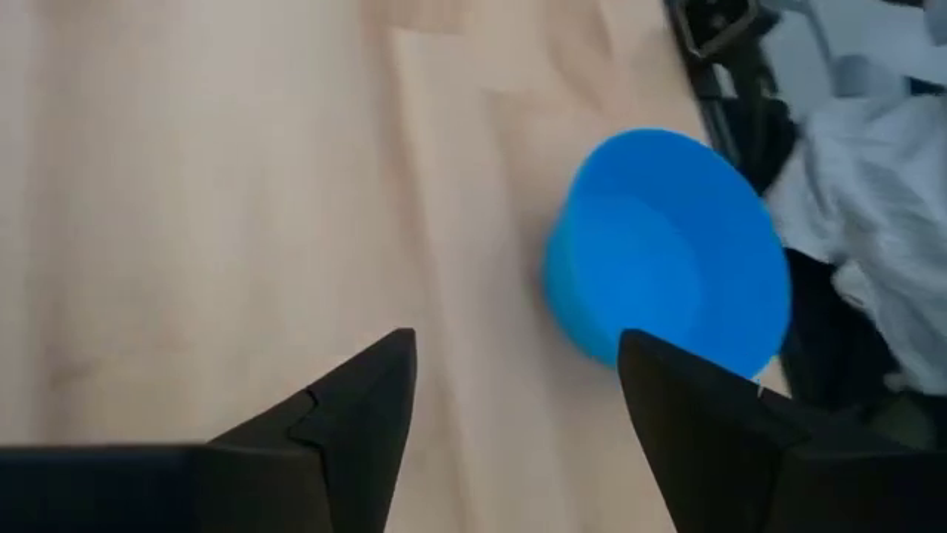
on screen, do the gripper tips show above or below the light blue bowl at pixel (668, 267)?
Below.
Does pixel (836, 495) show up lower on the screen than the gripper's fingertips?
Yes.
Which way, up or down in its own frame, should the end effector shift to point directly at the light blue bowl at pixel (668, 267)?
Down.
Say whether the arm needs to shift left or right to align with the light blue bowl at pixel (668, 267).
Right.
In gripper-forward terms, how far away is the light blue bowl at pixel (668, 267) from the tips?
5.6 inches.
